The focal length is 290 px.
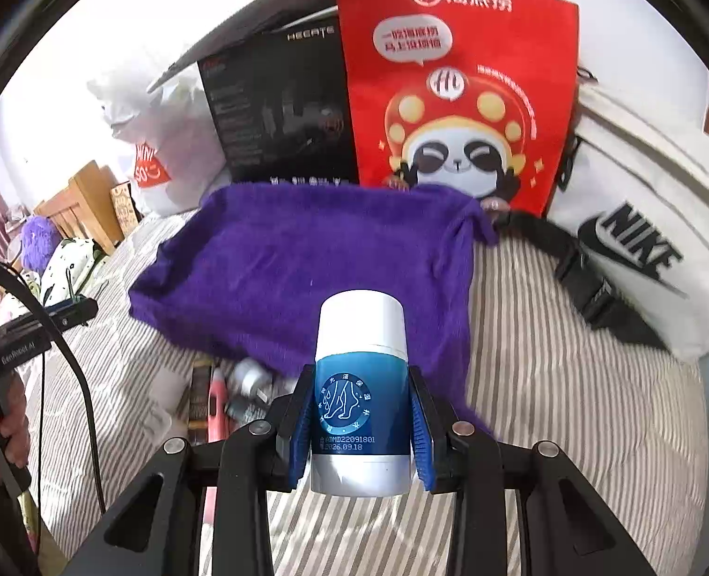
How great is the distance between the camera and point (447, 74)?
205mm

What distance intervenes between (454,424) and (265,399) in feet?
0.507

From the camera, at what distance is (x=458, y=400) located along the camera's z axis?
0.148 metres

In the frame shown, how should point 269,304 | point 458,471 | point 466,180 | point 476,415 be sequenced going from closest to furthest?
point 458,471 < point 476,415 < point 269,304 < point 466,180

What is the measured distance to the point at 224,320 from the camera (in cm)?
24.9

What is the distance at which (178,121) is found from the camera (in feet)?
0.972

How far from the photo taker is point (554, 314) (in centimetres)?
21.5

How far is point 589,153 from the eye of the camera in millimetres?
190

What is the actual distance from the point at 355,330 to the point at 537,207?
0.952 ft

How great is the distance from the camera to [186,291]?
28.2cm

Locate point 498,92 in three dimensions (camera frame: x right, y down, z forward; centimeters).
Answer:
(13.2, -18.6, 19.9)

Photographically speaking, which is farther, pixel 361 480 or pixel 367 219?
pixel 367 219

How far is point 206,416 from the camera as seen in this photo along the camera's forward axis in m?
0.183

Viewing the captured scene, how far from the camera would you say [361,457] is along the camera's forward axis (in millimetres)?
78

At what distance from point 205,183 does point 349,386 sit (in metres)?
0.432

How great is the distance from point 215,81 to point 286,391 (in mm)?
383

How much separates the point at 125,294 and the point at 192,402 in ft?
0.793

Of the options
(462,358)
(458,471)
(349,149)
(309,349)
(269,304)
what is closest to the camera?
(458,471)

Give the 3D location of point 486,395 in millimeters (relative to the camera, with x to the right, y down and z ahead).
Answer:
(95, 76, 181)

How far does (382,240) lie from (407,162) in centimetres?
9.1

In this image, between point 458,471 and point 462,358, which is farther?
point 462,358

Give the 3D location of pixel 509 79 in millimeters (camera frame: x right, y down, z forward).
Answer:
(140, -195, 185)

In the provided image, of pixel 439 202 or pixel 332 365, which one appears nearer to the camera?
pixel 332 365
